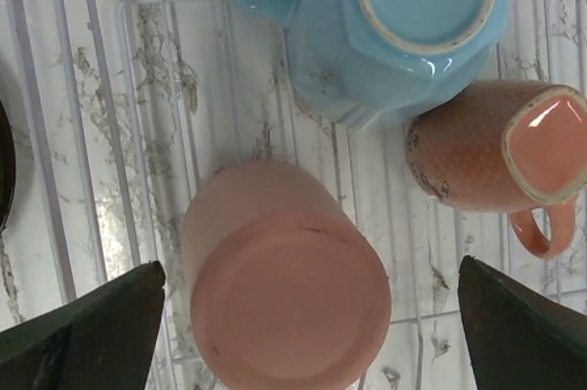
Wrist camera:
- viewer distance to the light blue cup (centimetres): 17
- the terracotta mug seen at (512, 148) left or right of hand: right
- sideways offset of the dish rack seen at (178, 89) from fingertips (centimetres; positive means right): -7
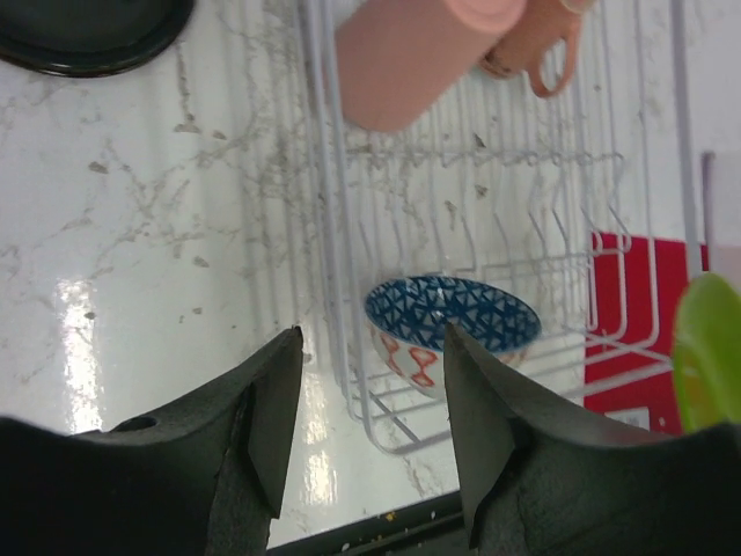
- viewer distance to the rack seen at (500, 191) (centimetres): 42
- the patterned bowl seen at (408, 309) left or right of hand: right
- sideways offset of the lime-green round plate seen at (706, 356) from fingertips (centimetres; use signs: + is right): 13
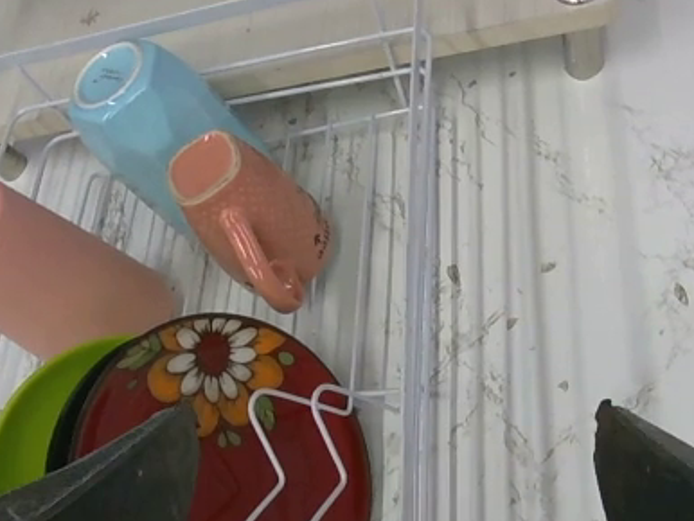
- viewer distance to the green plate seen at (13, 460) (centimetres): 30
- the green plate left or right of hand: left
